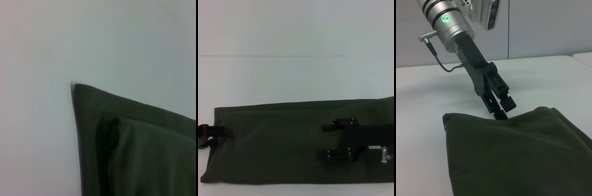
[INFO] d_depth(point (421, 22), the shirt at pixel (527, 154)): 34.5 cm
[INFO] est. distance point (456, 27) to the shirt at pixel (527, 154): 24.6 cm
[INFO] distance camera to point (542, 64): 74.0 cm
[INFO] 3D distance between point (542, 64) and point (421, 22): 36.3 cm
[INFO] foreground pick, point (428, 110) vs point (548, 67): Point (428, 110)
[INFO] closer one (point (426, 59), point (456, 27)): Point (456, 27)
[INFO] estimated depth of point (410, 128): 42.8 cm
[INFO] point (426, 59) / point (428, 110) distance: 29.9 cm
